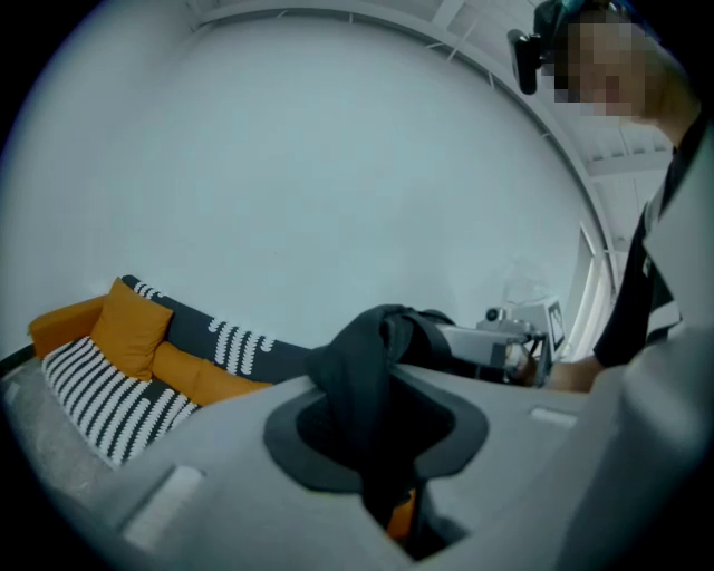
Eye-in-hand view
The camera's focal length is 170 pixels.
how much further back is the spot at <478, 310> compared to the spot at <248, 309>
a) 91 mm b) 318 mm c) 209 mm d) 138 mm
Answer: c)
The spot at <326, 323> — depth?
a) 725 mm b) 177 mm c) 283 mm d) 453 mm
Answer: a)
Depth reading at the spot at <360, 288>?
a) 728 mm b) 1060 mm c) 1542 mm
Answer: a)
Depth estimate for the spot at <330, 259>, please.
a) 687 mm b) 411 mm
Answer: a)
